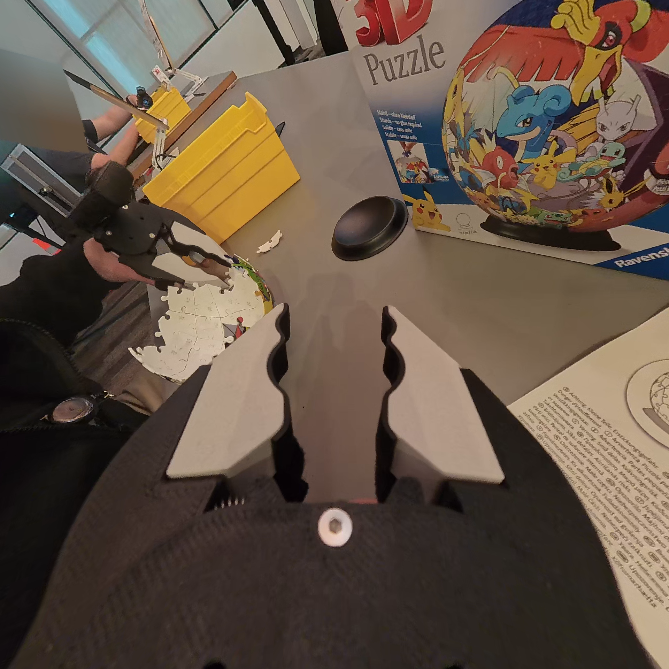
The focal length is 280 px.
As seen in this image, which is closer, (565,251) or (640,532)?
(640,532)

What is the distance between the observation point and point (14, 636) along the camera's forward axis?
172 millimetres

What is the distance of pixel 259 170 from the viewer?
0.438 meters

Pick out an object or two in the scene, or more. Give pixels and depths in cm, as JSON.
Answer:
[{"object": "yellow bin", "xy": [224, 170], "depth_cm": 41.9}, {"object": "upright puzzle box", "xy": [525, 127], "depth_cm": 14.6}, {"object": "instruction sheet", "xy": [597, 434], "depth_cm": 14.4}, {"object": "black ball stand", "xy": [369, 228], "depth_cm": 29.8}, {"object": "watch", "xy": [72, 409], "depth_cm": 26.1}]

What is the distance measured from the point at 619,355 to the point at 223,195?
49.8cm

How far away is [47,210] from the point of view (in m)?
1.459

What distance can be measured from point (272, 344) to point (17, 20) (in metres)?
5.405

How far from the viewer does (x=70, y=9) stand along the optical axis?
305.4cm

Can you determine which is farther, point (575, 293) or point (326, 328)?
point (326, 328)

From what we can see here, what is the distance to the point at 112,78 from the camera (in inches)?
136.41

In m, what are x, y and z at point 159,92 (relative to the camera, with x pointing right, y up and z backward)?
(-1.230, 1.701, -1.976)

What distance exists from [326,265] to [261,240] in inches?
6.52

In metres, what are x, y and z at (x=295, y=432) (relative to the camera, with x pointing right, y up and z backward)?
(-0.032, -0.082, -0.235)

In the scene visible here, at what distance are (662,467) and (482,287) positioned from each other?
13.5cm

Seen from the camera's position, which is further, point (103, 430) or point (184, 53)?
point (184, 53)

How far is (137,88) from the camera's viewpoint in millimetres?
1703

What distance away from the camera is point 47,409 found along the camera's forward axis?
257 mm

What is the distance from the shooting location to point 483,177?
18.5 cm
